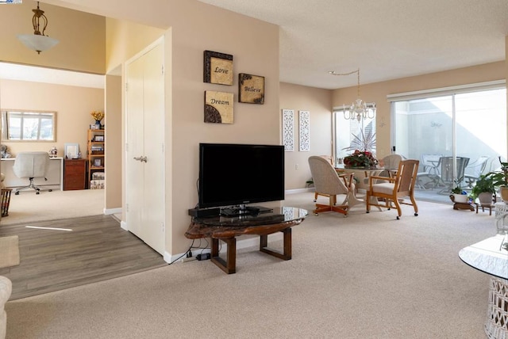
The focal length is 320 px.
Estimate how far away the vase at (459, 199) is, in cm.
551.6
